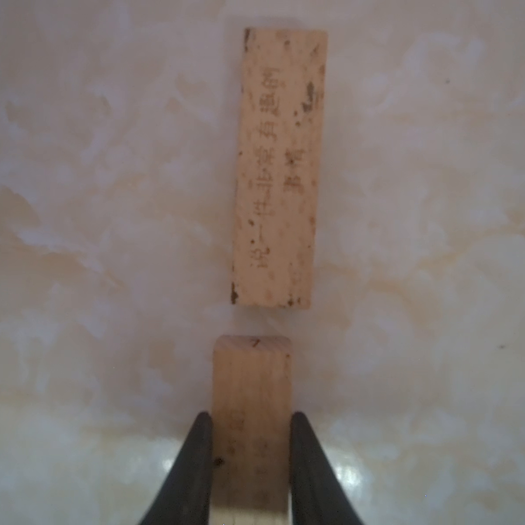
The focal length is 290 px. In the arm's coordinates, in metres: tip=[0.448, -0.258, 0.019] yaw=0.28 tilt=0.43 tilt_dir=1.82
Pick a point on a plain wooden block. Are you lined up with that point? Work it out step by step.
Plain wooden block: pixel (252, 377)
Going straight down, the gripper lands at: (252, 426)
Offset right in the picture ≈ 0.000 m
Offset up in the picture ≈ 0.020 m
Picture right, in the arm's axes = (cos(yaw), sin(yaw)) = (cos(0.28), sin(0.28)) = (0.961, 0.276)
Picture up, in the arm's axes = (-sin(yaw), cos(yaw)) = (-0.276, 0.961)
Move = offset right * picture right + offset up * picture up = 0.000 * (0.961, 0.276) + 0.020 * (-0.276, 0.961) = (-0.006, 0.019) m
New position = tip + move = (0.448, -0.258) + (-0.006, 0.019) = (0.442, -0.239) m
Length of the move = sqrt((-0.006)^2 + 0.019^2) = 0.01992 m
Lined up (within 0.02 m)? 0.01992 < 0.02, so yes
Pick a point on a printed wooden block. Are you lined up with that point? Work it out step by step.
Printed wooden block: pixel (276, 167)
Going straight down, the gripper lands at: (252, 426)
Offset right in the picture ≈ 0.007 m
Offset up in the picture ≈ 0.076 m
Picture right, in the arm's axes = (cos(yaw), sin(yaw)) = (cos(0.28), sin(0.28)) = (0.961, 0.276)
Picture up, in the arm's axes = (-sin(yaw), cos(yaw)) = (-0.276, 0.961)
Move = offset right * picture right + offset up * picture up = 0.007 * (0.961, 0.276) + 0.076 * (-0.276, 0.961) = (-0.014, 0.075) m
New position = tip + move = (0.448, -0.258) + (-0.014, 0.075) = (0.434, -0.183) m
Length of the move = sqrt((-0.014)^2 + 0.075^2) = 0.076 m
Lined up (within 0.02 m)? 0.076 >= 0.02, so no
